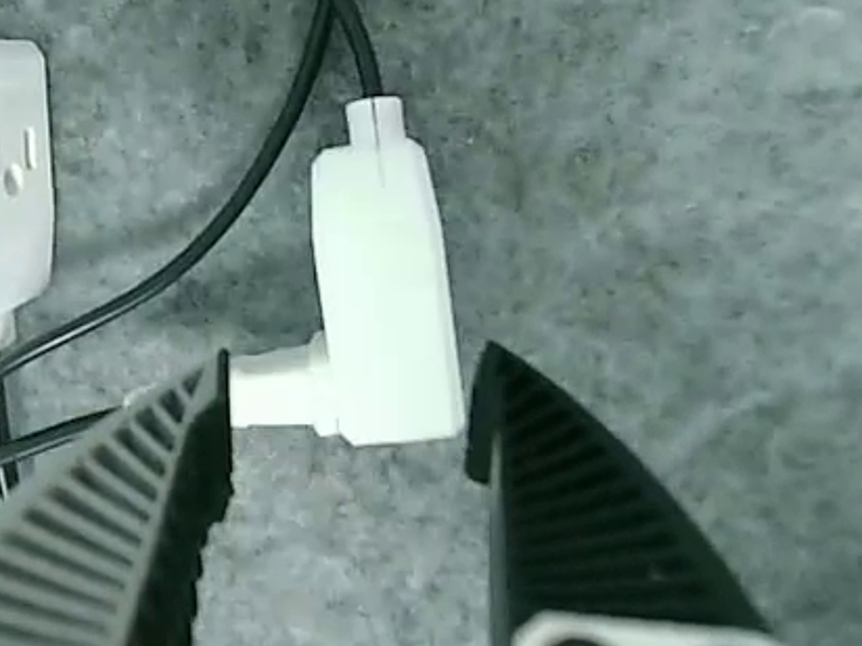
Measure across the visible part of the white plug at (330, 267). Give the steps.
True size ≈ 4.8 cm
Edges: (317, 157), (352, 443)
Size in pixels = sqrt((352 - 317)^2 + (443 - 157)^2) = 288 px
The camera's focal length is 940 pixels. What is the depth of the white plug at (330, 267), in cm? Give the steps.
Distance from the camera = focal length * true size / size in pixels = 940 * 4.8 / 288 = 15.7 cm
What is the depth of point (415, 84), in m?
0.175
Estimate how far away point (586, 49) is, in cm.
16.9
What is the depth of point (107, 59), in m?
0.182
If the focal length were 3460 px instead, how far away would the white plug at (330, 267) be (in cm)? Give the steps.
Distance from the camera = focal length * true size / size in pixels = 3460 * 4.8 / 288 = 57.7 cm
